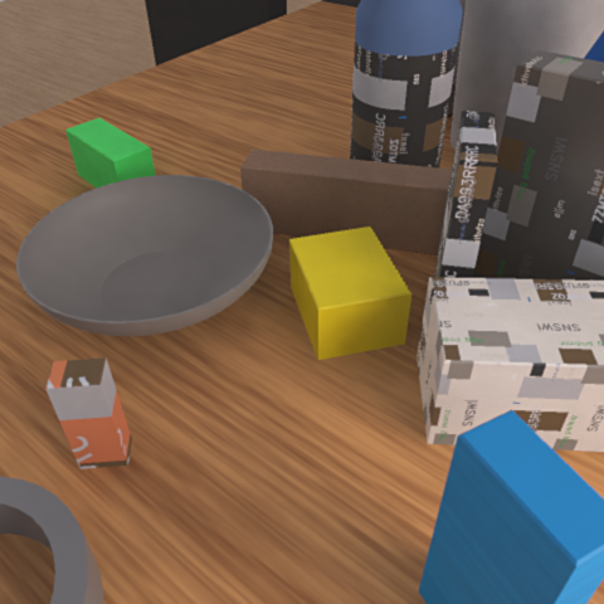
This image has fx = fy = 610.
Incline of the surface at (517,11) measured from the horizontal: 89 degrees
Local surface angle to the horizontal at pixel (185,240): 26 degrees
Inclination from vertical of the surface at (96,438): 0 degrees
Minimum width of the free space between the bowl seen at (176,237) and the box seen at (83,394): 4.0 centimeters
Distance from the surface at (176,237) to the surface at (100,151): 9.0 centimeters
